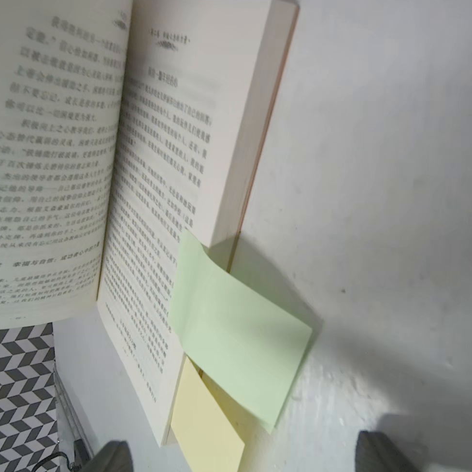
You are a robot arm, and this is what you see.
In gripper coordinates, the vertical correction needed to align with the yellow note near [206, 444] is 0.059 m down.
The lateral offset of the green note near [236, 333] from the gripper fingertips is 0.009 m right.
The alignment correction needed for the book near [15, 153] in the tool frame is 0.095 m left and 0.062 m up.
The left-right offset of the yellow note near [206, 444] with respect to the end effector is 0.005 m left.
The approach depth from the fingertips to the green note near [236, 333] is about 0.045 m.
